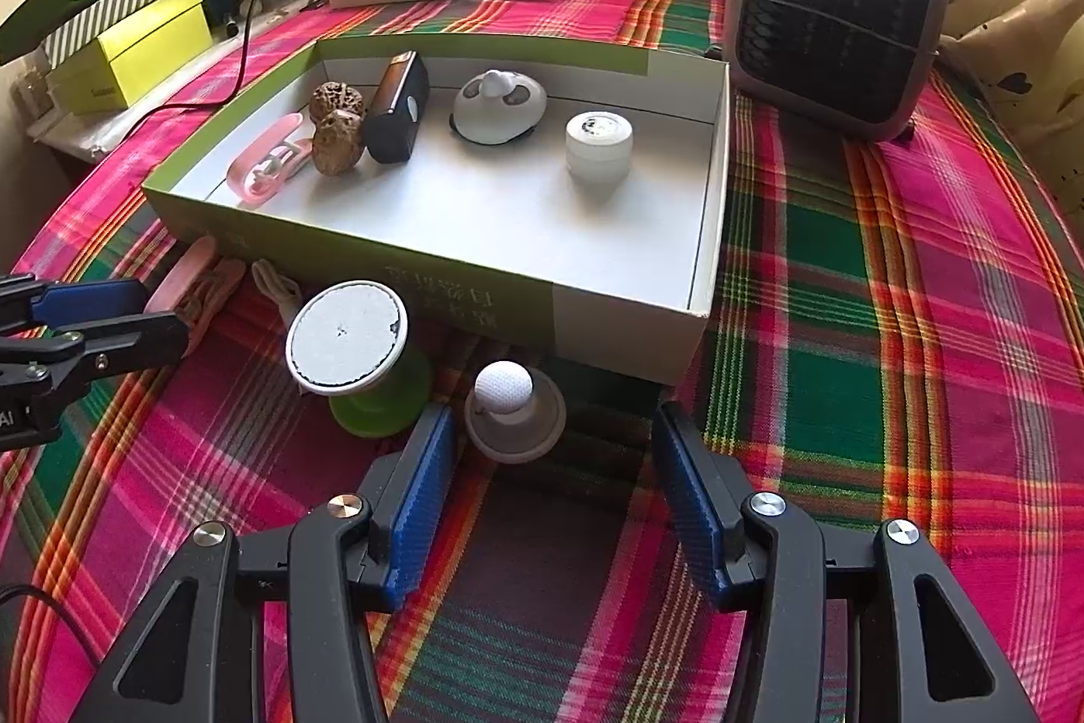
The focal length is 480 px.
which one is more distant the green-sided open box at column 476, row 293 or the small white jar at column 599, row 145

small white jar

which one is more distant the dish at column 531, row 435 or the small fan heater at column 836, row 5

small fan heater

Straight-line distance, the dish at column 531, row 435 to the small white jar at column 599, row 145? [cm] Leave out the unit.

11.2

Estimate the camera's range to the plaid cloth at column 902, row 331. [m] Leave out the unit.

0.140

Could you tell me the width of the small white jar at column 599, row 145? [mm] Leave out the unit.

26

